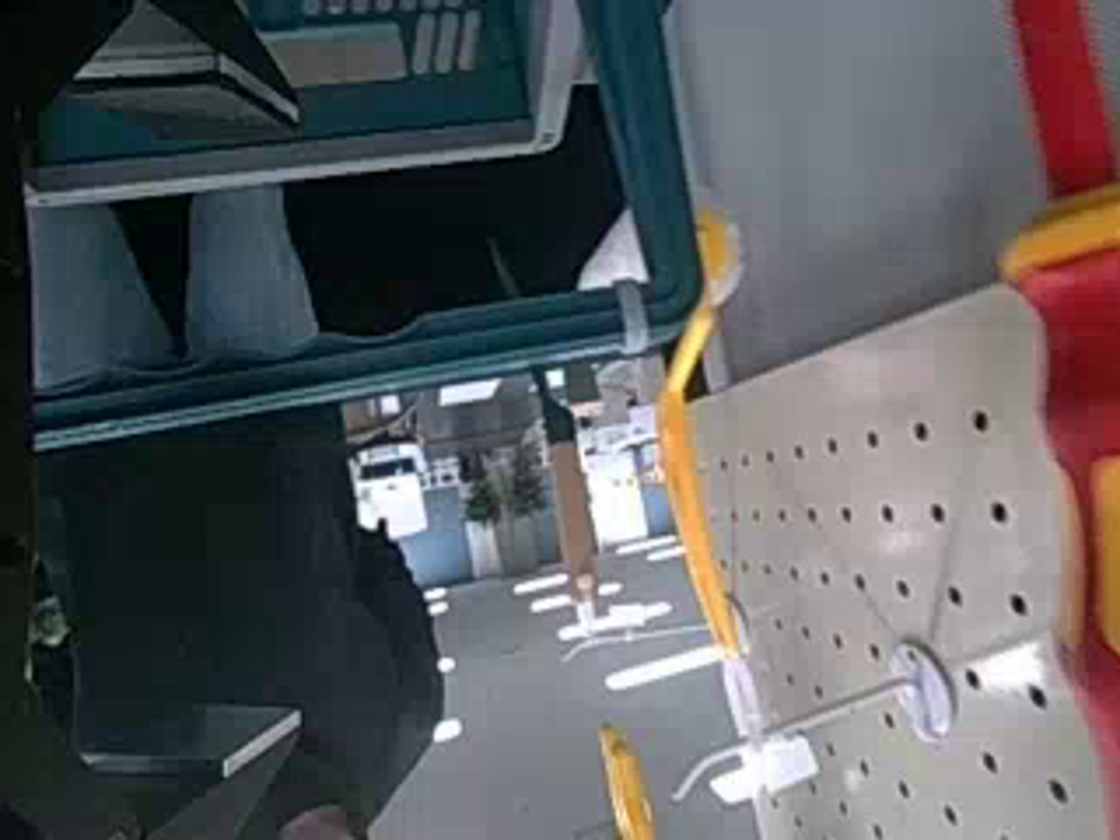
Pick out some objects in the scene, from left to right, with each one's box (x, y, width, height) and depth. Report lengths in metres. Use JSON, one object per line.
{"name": "teal plastic basket", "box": [32, 0, 672, 448], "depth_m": 0.165}
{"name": "teal plastic basket", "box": [35, 0, 497, 182], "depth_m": 0.307}
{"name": "yellow plastic tool", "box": [658, 210, 84, 448], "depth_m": 0.230}
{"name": "metal pegboard hook", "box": [672, 640, 284, 162], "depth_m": 0.282}

